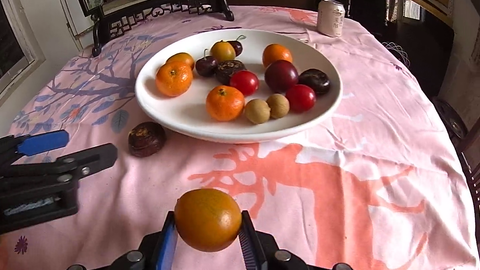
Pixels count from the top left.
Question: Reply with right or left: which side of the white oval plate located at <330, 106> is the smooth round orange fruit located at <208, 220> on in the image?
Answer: left

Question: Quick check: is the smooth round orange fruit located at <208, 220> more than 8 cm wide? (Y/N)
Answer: N

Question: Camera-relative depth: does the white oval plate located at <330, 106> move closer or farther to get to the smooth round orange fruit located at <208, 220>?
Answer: closer

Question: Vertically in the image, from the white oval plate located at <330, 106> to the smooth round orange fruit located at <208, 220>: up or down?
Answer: down

